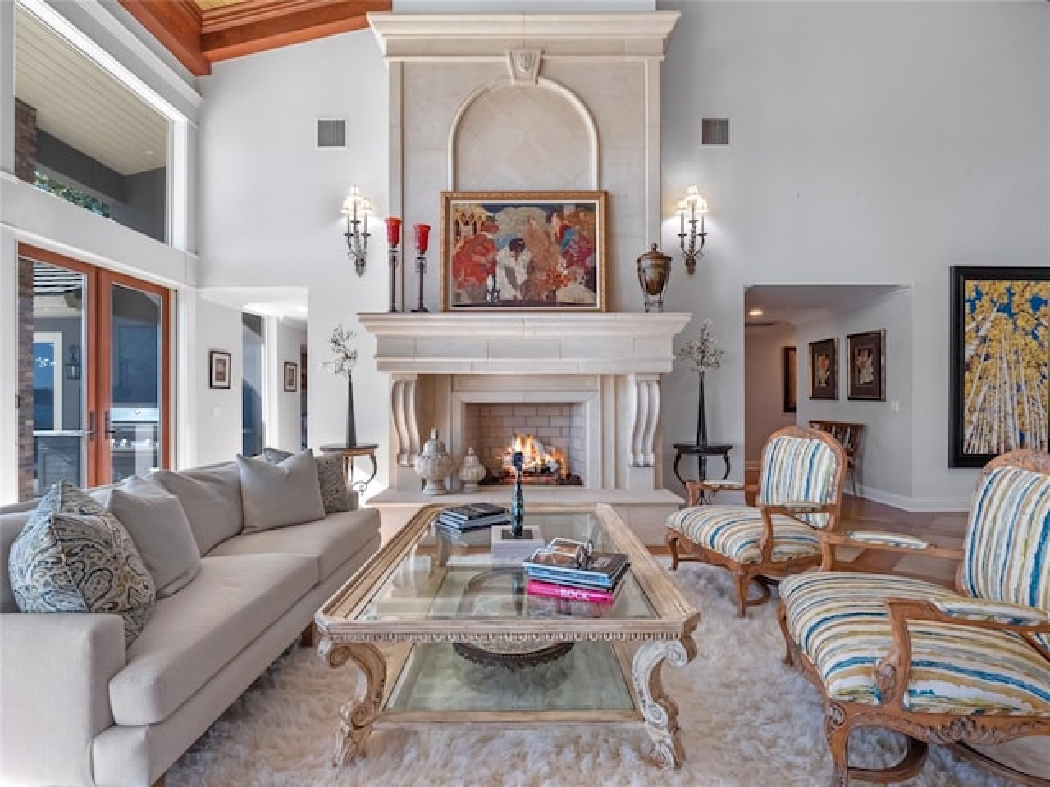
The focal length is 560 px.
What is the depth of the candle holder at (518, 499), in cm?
238.7
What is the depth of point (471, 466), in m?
4.406
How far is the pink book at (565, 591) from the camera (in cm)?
184.9
